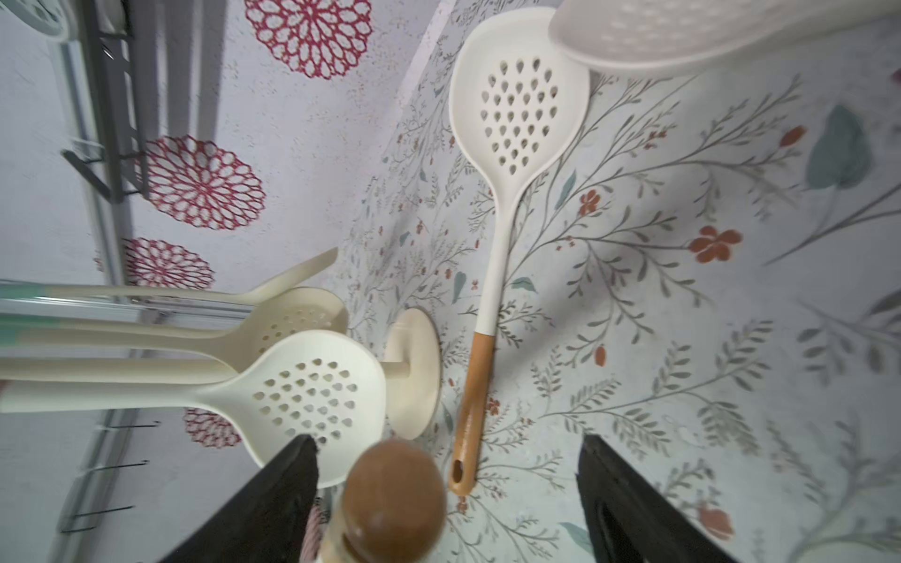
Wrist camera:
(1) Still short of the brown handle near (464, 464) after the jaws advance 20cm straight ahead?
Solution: no
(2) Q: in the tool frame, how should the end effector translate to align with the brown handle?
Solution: Go 1.3cm to the right and 15.9cm down.
